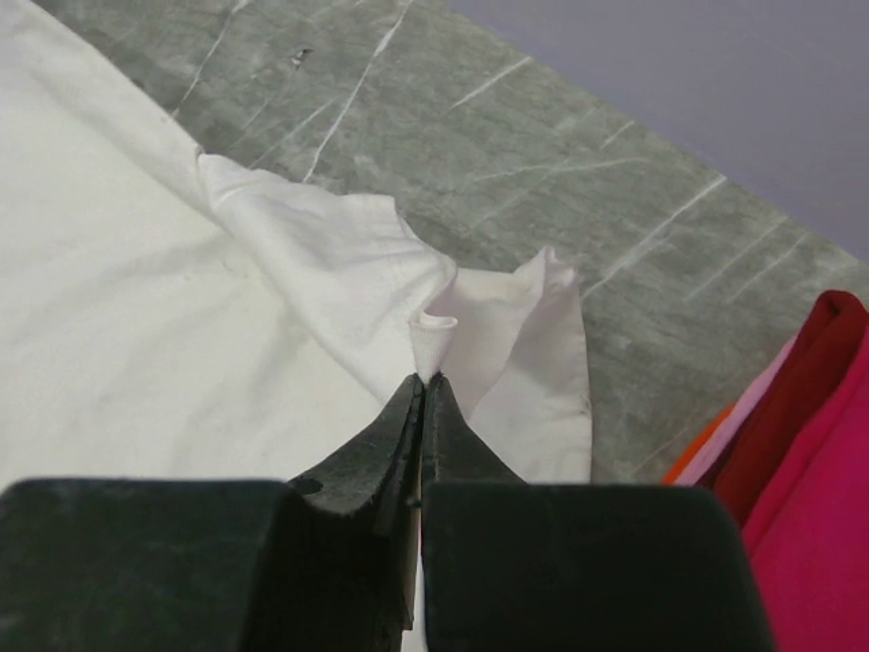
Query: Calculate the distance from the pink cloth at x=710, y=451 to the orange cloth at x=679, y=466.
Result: About 22 millimeters, straight-line.
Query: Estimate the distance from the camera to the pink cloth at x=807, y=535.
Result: Looks like 204 millimeters.
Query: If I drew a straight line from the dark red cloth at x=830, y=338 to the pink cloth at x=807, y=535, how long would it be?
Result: Approximately 92 millimeters.
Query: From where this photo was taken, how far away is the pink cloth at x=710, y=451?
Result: I'd say 282 millimeters.
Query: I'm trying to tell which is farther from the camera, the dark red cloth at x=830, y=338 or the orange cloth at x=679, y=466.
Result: I'd go with the orange cloth.
